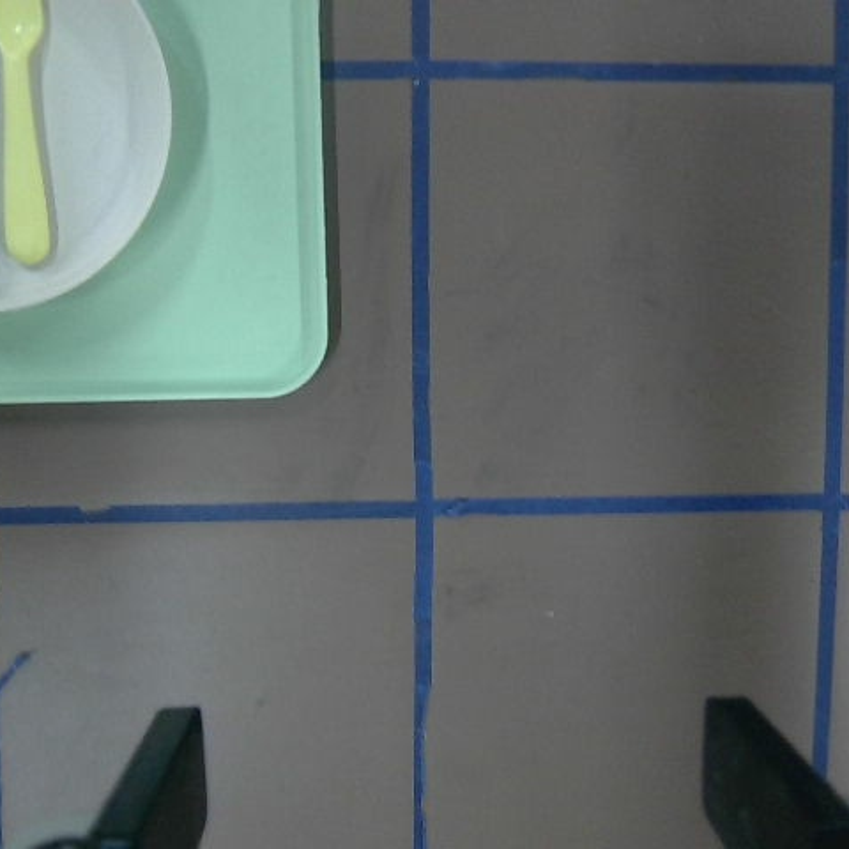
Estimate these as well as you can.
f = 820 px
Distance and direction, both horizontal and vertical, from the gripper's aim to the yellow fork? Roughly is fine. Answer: 21 centimeters to the left, 18 centimeters up
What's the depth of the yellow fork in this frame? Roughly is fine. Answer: 43 centimeters
